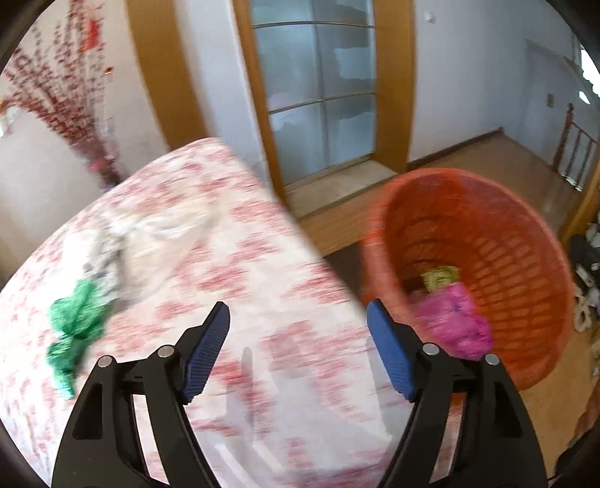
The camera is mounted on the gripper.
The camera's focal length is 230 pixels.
Between the spot at pixel column 321, row 220 and the spot at pixel column 359, row 154, the one more in the foreground is the spot at pixel column 321, row 220.
Between the spot at pixel column 160, row 80 and the spot at pixel column 407, row 123, the one more in the foreground is the spot at pixel column 160, row 80.
Between the spot at pixel column 130, row 231 and the spot at pixel column 320, row 397, the one more in the foreground is the spot at pixel column 320, row 397.
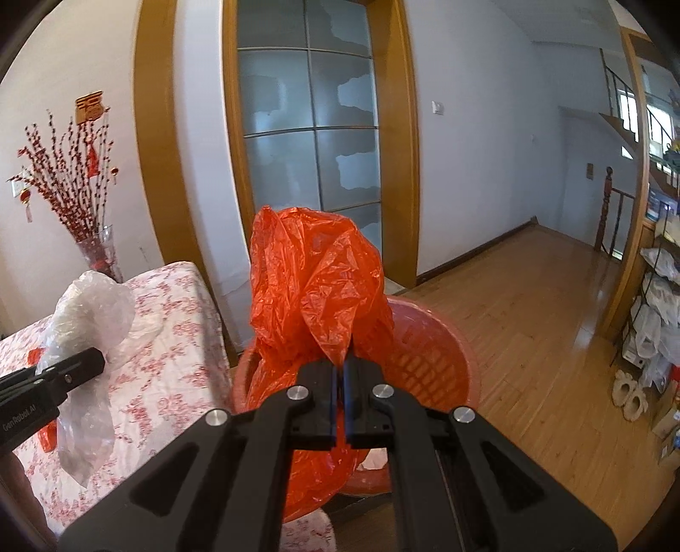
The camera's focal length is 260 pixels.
Between the spot at pixel column 426, row 72 and the spot at pixel column 536, row 415, the one more in the foreground is the spot at pixel column 536, row 415.
Between the spot at pixel column 541, row 162 and the spot at pixel column 446, row 245, the one more in the foreground is the spot at pixel column 446, row 245.
Between the spot at pixel column 151, row 290 and the spot at pixel column 256, row 93, the one more in the foreground is the spot at pixel column 151, row 290.
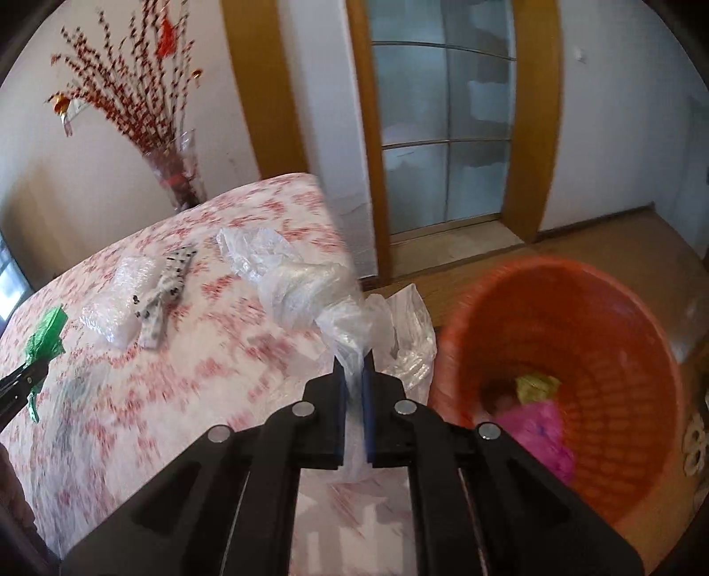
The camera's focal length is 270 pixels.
Between the spot at pixel column 574, row 267 and the spot at pixel column 130, row 198, the one more in the foreground is the spot at pixel column 574, row 267.
Between the spot at pixel column 405, row 186 and the spot at pixel column 170, row 215, the one more in the foreground is the spot at pixel column 170, row 215.
Between the spot at pixel column 247, row 91 and the spot at pixel column 471, row 244, the one more in the foreground is the spot at pixel column 247, row 91.
